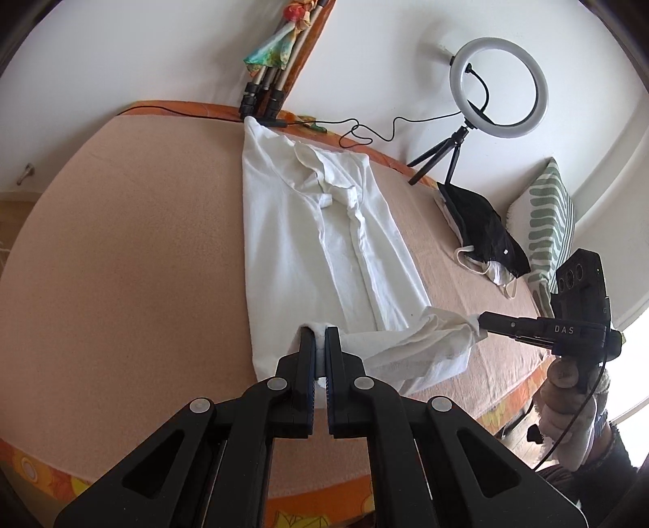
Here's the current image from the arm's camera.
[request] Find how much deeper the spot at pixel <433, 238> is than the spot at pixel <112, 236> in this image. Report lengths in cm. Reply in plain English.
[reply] The gap is 23 cm.
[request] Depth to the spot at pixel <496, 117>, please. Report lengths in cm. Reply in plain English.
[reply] The spot at pixel <496, 117> sits about 48 cm away.
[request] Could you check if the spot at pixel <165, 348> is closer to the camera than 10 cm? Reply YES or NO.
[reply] NO
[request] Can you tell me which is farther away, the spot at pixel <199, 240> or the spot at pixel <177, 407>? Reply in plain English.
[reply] The spot at pixel <199, 240> sits farther back.
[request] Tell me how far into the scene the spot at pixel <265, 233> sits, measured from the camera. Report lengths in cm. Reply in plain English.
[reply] That's 25 cm.
